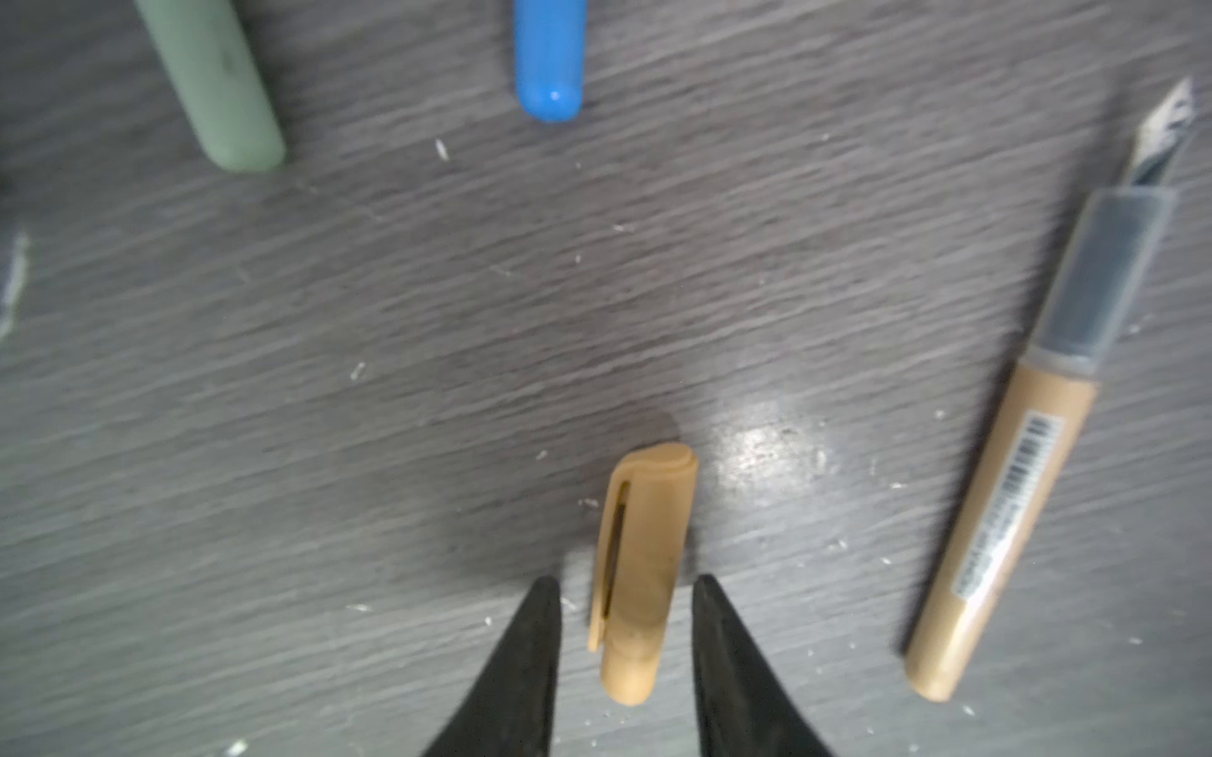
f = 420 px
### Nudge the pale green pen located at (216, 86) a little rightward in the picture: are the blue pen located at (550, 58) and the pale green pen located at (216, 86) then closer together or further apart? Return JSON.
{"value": "closer together"}

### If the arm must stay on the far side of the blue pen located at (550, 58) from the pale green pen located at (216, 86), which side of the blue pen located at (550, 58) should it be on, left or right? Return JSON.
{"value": "right"}

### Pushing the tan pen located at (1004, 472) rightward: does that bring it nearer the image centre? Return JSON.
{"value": "no"}

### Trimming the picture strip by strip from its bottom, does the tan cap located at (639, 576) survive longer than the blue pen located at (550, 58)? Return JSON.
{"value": "no"}

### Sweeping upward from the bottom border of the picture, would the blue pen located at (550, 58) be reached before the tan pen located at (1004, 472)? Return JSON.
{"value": "no"}

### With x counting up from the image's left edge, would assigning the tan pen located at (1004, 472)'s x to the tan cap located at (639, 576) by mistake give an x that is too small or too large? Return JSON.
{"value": "too large"}

